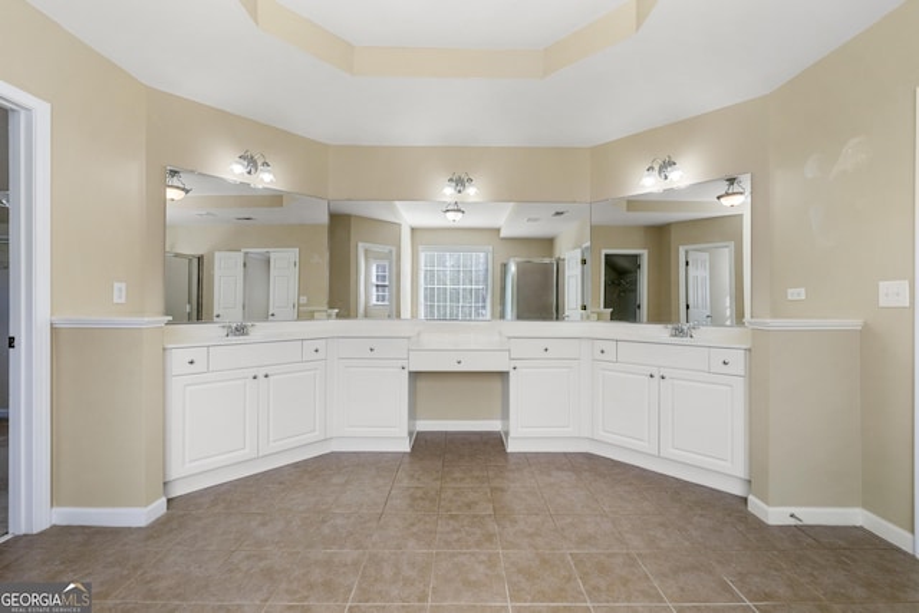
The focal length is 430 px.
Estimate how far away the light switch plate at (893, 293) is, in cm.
198.0
